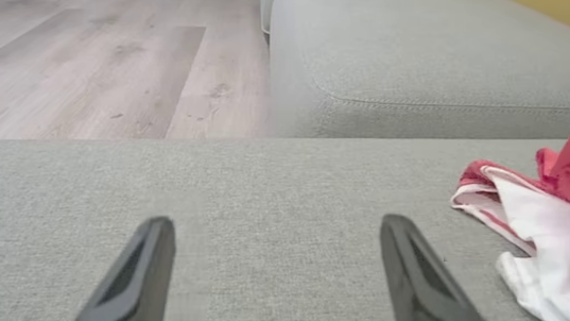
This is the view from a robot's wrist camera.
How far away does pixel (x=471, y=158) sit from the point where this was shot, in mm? ~386 mm.
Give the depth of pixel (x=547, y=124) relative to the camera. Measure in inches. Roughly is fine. ~25 in.
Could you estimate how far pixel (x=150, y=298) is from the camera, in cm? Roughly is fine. ~8 cm.
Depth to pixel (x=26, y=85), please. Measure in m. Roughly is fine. ~1.55 m.
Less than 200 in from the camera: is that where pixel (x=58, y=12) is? Yep.
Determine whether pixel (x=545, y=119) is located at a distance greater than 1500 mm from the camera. Nope.
